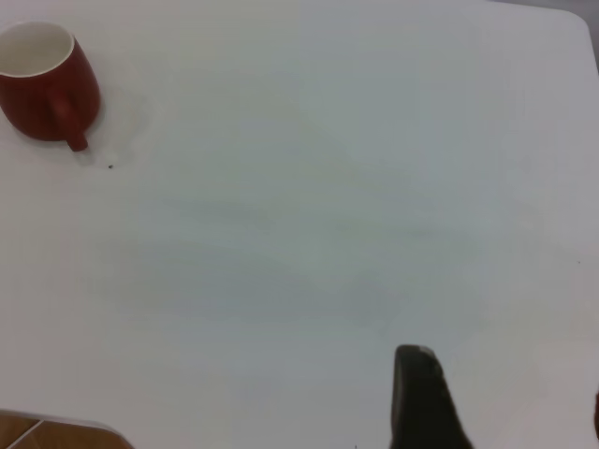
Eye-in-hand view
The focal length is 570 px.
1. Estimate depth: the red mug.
51.5 centimetres
